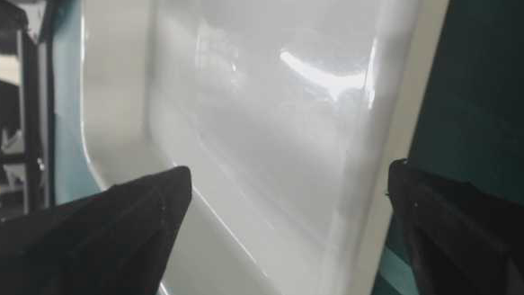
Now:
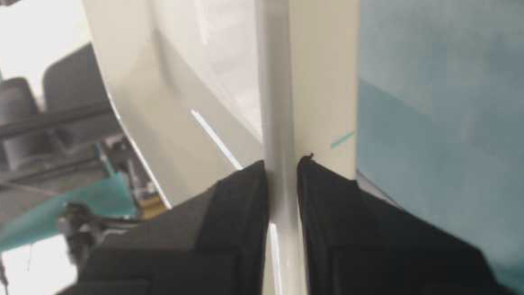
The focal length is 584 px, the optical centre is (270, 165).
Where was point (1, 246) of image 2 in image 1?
out of view
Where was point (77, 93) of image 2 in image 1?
out of view
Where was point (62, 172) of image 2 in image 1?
out of view
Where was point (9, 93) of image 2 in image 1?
out of view
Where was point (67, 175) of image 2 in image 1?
out of view
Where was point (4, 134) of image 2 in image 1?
out of view
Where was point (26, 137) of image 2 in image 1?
out of view
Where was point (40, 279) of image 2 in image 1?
out of view
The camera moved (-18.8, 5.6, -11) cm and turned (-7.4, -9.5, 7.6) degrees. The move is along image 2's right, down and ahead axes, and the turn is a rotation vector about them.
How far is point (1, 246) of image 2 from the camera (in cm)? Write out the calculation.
Match in image 1: out of view, so can't triangulate
Depth ≈ 312.2 cm
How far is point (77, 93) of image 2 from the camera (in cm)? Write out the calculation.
Match in image 1: out of view, so can't triangulate
Depth ≈ 226.1 cm
